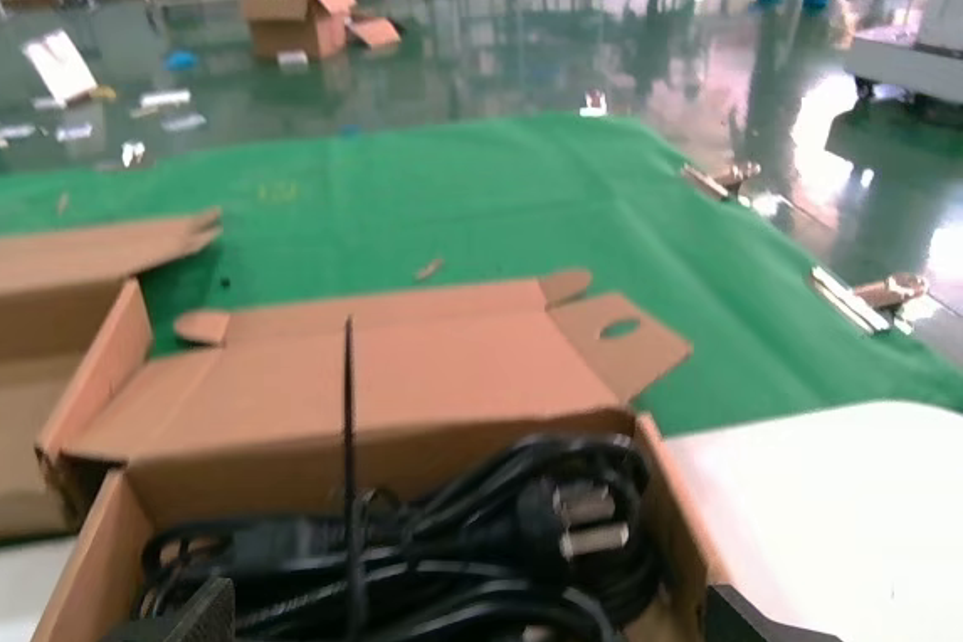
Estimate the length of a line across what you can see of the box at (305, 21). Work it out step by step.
Actual size ≈ 62.2 cm
Edge pixels: (249, 26), (347, 18)
Size in the image = √((347 − 249)² + (26 − 18)²) = 98 px
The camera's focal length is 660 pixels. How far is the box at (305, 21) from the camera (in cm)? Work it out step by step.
Depth = focal length × actual size ÷ size in the image = 660 × 62.2 ÷ 98 = 418.9 cm
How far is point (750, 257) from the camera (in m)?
0.527
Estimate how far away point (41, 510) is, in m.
0.323
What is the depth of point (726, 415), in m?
0.384
